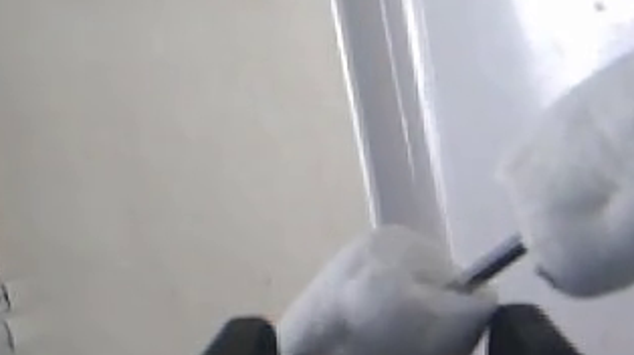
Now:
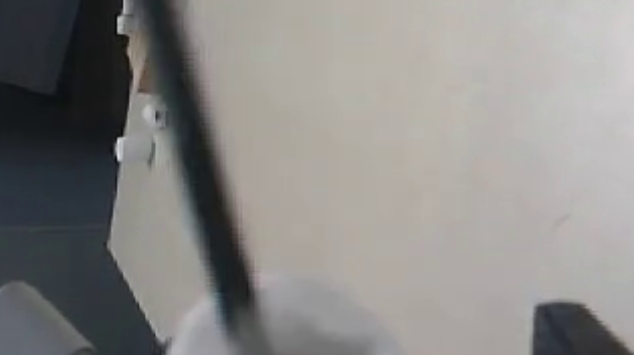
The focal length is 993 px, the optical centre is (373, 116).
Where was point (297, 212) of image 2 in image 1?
[117, 348]
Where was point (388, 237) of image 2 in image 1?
[177, 344]
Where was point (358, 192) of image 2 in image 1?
[145, 311]
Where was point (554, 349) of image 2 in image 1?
on the gripper
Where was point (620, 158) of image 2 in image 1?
[281, 206]
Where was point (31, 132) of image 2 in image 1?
out of view
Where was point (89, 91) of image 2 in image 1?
out of view
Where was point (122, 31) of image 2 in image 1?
out of view
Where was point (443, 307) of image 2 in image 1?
out of view
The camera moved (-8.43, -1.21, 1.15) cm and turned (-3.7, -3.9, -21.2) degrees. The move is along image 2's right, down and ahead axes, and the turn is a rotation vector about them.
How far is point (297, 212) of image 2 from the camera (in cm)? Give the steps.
Same point in image 1: (117, 348)
Lens distortion: small
Corrected for the turn = (117, 348) rotated by (3.7, 3.9, 21.2) degrees = (136, 187)
Shift in x = 136 - 297 = -161 px
Pixels from centre = 136 - 373 = -237 px
Depth = (focal length · move right - pixels from centre · move ahead) / shift = (993 · (-8.43) - (-237) · 1.15) / (-161) = (-8370.99 - (-272.55)) / (-161) = -8098.44 / (-161) = 50.3 cm
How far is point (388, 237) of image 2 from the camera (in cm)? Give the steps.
Same point in image 1: (177, 344)
Lens distortion: small
Corrected for the turn = (177, 344) rotated by (3.7, 3.9, 21.2) degrees = (191, 205)
Shift in x = 191 - 388 = -197 px
Pixels from centre = 191 - 373 = -182 px
Depth = (focal length · move right - pixels from centre · move ahead) / shift = (993 · (-8.43) - (-182) · 1.15) / (-197) = (-8370.99 - (-209.3)) / (-197) = -8161.69 / (-197) = 41.4 cm
